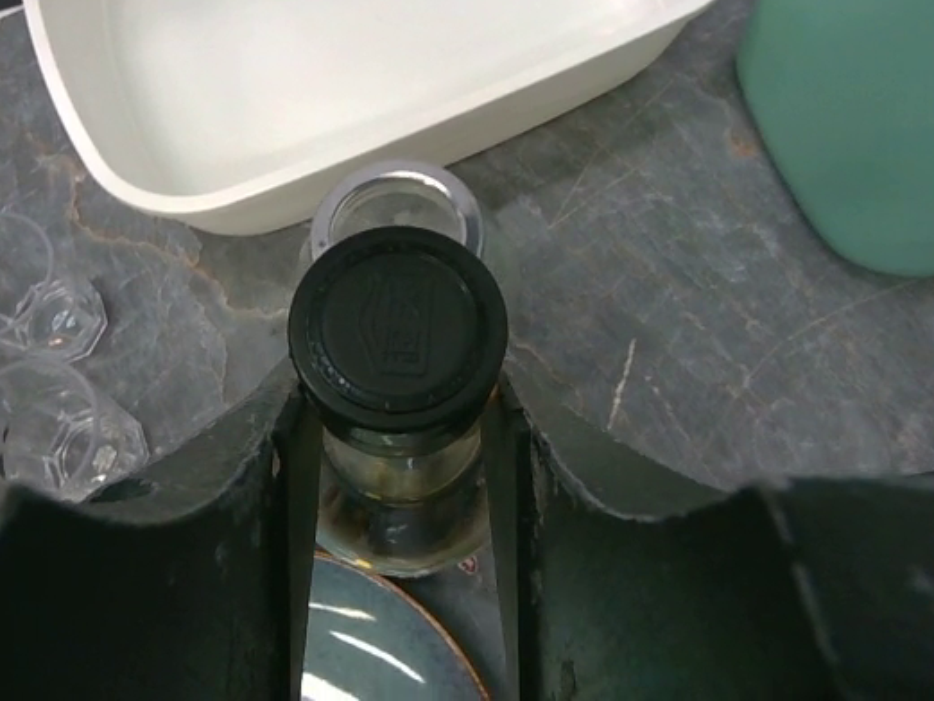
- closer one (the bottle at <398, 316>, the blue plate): The bottle
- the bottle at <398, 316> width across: 3 centimeters
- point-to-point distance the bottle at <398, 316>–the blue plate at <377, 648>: 26 centimeters
